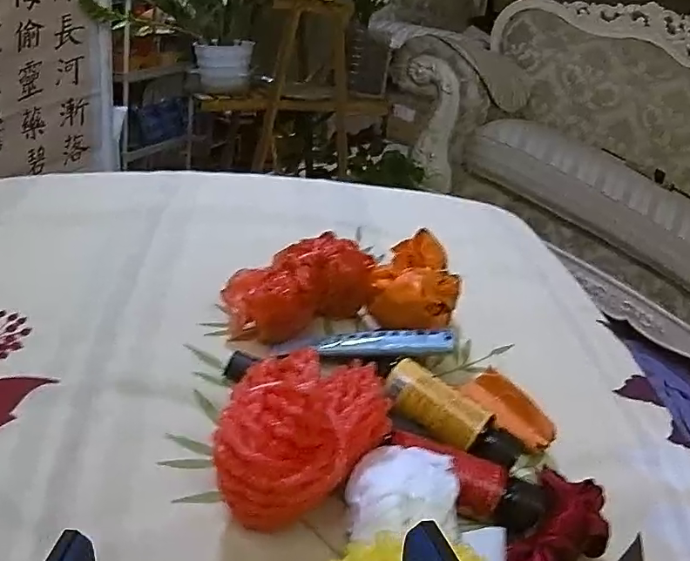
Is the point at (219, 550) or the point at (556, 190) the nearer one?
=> point at (219, 550)
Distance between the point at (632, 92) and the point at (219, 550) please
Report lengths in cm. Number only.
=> 228.4
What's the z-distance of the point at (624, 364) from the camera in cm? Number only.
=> 32.4
